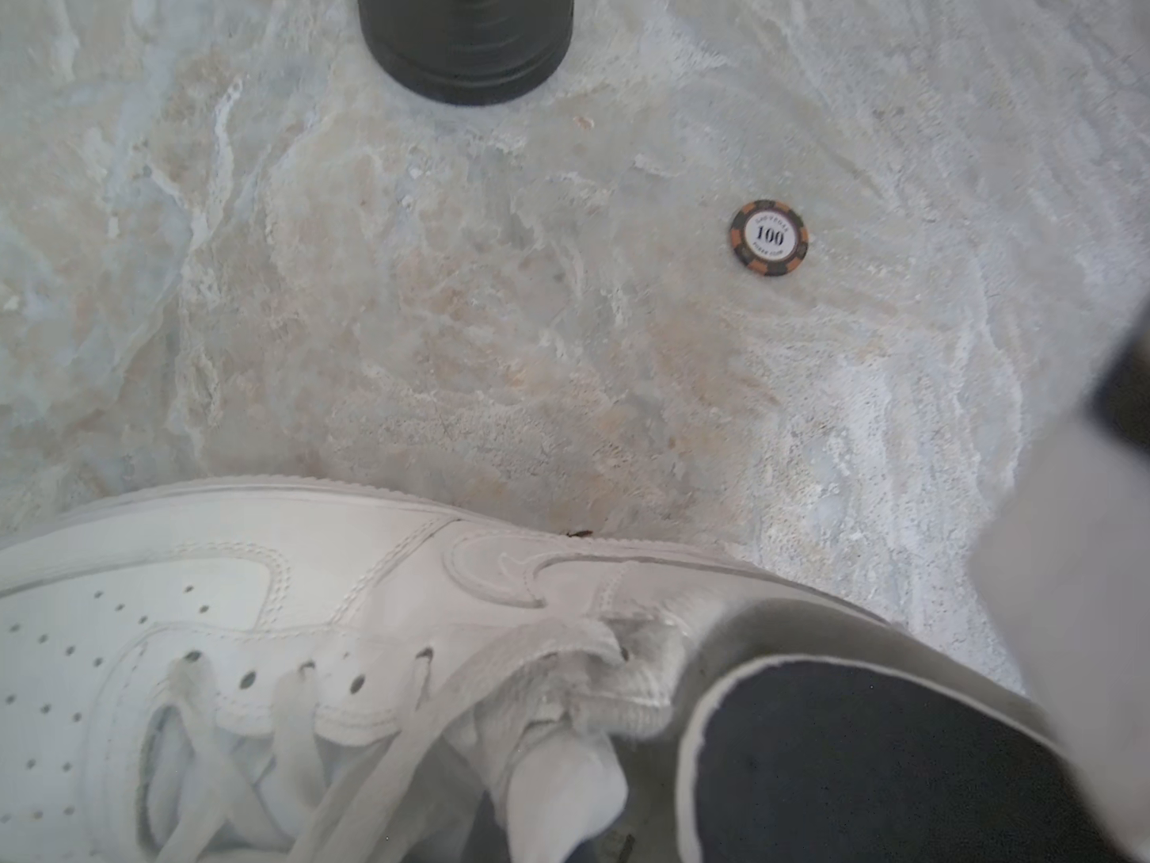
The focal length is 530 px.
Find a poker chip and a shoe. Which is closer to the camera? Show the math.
Poker chip: at (768, 237), depth ≈ 26.8 cm
Shoe: at (235, 682), depth ≈ 13.7 cm
Comparison: 13.7 < 26.8
Answer: shoe
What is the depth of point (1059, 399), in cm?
26.4
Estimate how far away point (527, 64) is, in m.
0.271
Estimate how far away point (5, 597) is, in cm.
15.3
